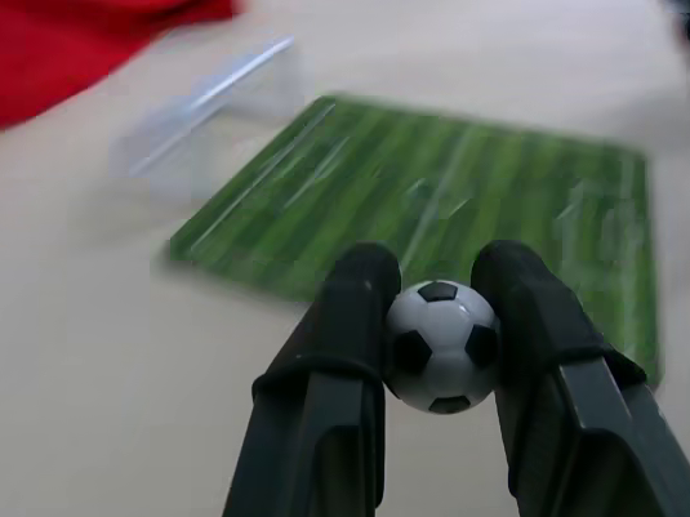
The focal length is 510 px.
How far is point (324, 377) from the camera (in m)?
0.061
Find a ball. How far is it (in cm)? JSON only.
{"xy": [441, 324], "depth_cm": 7.6}
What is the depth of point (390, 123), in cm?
37.5
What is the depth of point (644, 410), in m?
0.061
